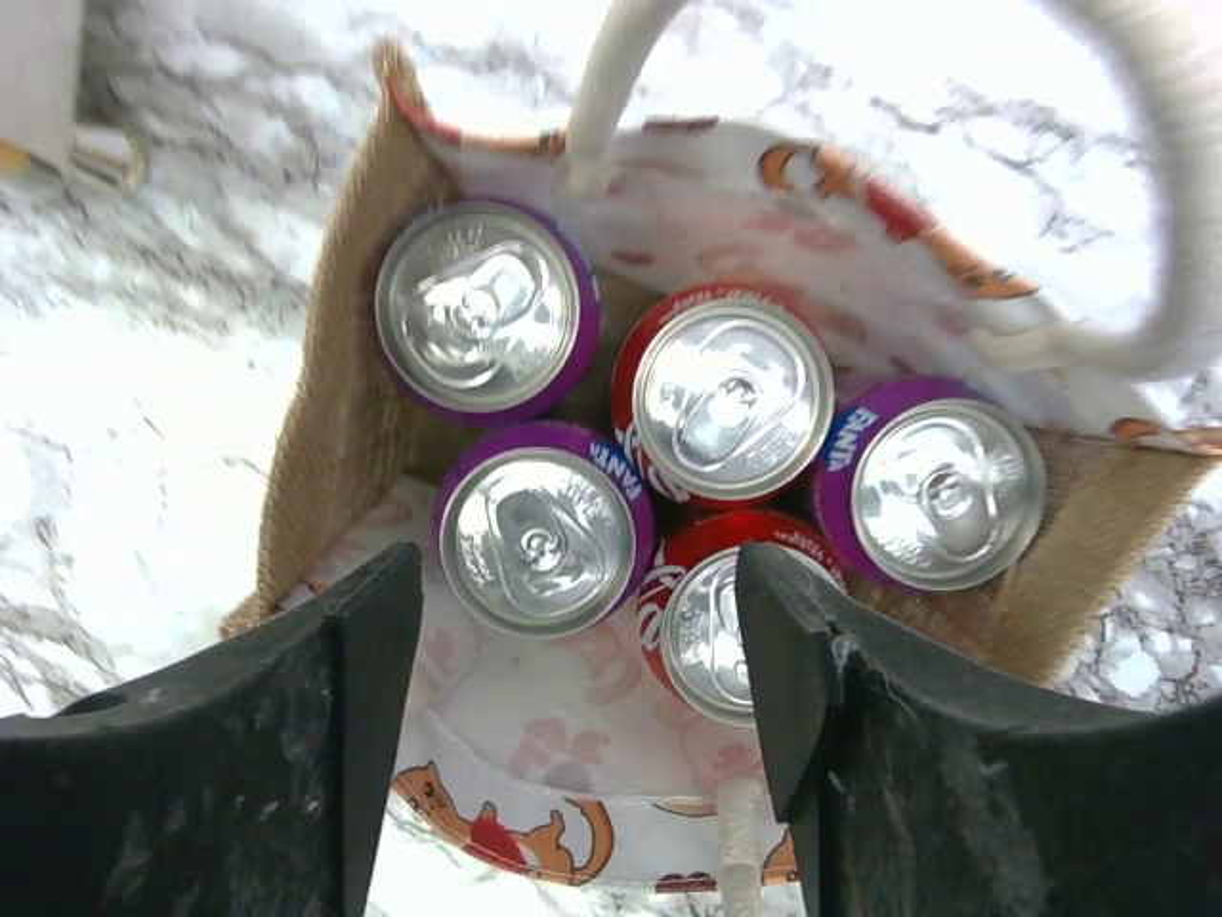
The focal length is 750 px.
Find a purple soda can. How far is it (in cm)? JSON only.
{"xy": [545, 514], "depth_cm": 20.5}
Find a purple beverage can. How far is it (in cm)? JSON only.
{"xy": [930, 482], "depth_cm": 21.0}
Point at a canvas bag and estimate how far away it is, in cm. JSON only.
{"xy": [489, 746], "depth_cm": 22.5}
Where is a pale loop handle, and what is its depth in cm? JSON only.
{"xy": [1165, 42], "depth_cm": 6.4}
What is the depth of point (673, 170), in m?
0.18
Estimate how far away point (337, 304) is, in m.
0.17
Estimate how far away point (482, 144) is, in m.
0.16
